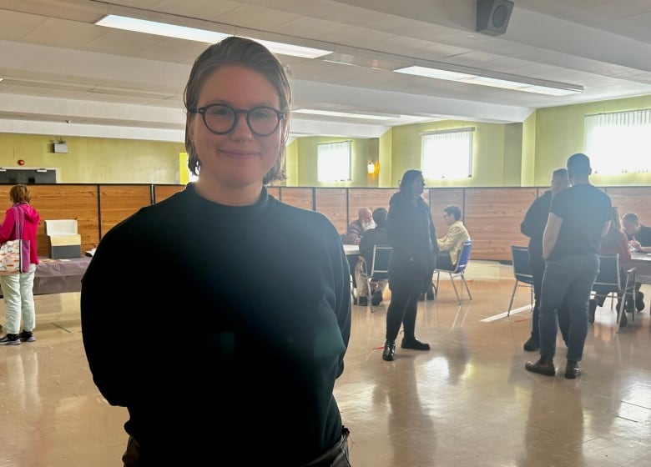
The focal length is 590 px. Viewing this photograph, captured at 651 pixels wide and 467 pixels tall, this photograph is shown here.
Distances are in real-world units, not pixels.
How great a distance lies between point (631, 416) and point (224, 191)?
11.3ft

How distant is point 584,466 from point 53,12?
16.5 ft

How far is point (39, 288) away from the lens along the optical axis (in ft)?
18.3

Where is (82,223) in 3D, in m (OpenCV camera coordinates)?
(-2.87, -0.11, 6.96)

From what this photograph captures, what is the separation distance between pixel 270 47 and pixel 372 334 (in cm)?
325

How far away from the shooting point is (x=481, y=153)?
1307cm

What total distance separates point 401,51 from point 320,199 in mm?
3176

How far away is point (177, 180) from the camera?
1609 cm

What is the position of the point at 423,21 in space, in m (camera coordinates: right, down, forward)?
(0.83, -1.79, 4.97)

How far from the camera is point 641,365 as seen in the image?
14.9ft

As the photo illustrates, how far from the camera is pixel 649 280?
228 inches

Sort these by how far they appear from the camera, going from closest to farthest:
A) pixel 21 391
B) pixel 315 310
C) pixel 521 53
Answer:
pixel 315 310 < pixel 21 391 < pixel 521 53

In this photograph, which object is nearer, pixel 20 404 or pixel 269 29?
pixel 20 404

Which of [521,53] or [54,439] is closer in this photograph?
[54,439]

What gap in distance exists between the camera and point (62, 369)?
4531 millimetres

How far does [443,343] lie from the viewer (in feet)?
17.3

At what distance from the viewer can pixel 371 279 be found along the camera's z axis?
6750mm

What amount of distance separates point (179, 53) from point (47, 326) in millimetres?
3398

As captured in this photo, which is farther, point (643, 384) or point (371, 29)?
point (371, 29)

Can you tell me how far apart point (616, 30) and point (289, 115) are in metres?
6.46

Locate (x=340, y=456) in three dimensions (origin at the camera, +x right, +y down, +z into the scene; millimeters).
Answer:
(25, 383, 1013)

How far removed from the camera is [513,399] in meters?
3.82

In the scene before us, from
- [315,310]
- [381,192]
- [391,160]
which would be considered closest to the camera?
[315,310]
